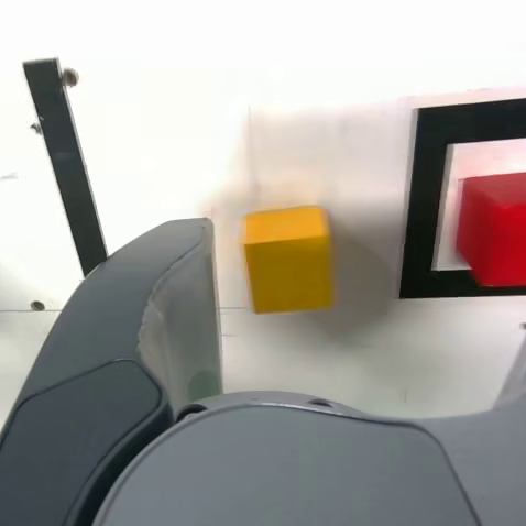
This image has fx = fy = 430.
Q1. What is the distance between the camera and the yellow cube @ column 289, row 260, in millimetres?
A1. 204 millimetres

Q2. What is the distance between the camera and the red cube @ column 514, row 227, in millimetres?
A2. 180 millimetres

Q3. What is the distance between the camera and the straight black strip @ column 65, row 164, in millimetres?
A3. 239 millimetres

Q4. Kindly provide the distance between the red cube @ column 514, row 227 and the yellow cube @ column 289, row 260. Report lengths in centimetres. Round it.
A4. 10 centimetres

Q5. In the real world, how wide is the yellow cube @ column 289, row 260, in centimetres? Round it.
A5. 4 centimetres

